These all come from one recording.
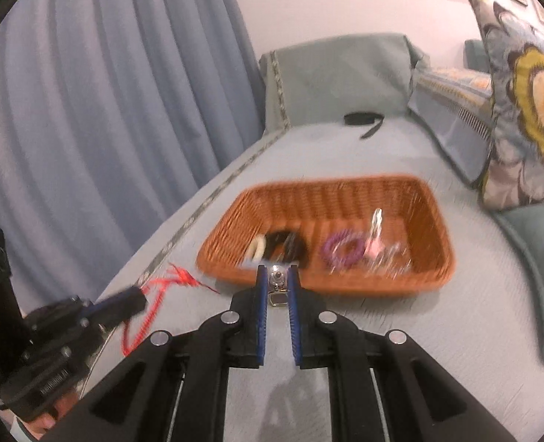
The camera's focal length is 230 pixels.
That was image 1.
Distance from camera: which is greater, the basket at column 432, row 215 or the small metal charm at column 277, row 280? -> The basket is further.
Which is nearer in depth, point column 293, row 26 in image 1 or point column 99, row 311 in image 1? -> point column 99, row 311 in image 1
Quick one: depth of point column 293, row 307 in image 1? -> Looks like 9 cm.
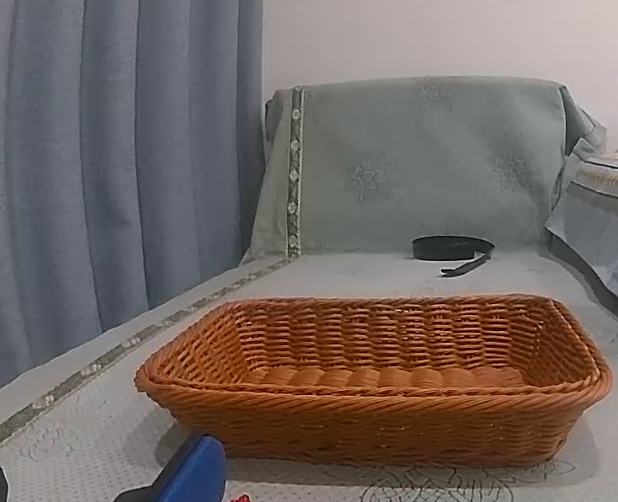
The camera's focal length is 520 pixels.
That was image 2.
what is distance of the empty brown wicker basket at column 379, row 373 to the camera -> Depth: 41 cm.
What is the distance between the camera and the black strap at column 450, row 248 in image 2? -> Looks like 110 cm.
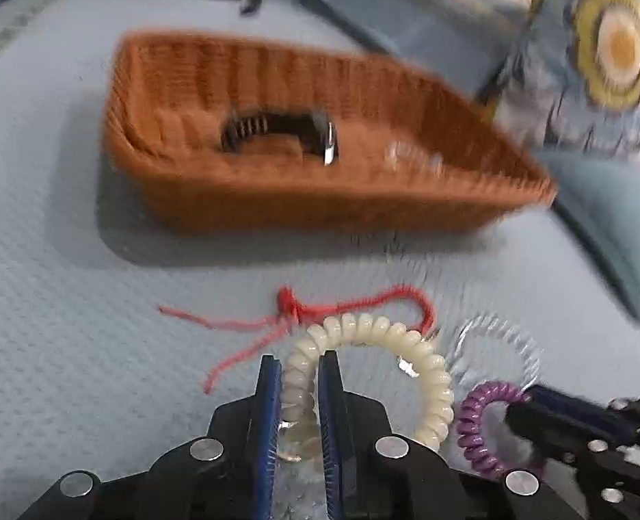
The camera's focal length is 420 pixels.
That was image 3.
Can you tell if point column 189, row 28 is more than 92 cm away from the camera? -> No.
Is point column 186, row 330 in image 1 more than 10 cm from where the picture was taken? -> Yes.
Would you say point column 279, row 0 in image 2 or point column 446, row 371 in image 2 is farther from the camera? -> It would be point column 279, row 0 in image 2.
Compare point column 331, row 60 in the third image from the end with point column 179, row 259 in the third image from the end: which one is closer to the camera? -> Point column 179, row 259 in the third image from the end.
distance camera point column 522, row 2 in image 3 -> It's about 53 cm away.
